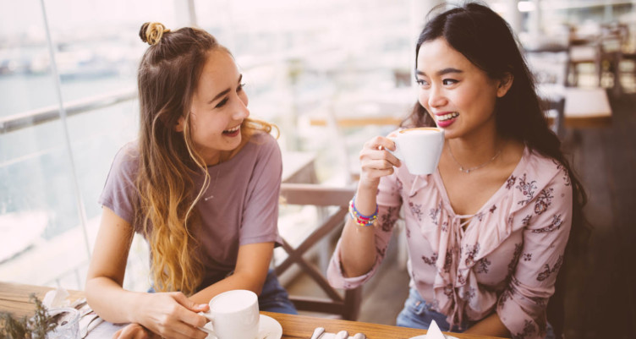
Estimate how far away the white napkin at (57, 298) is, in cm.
121.2
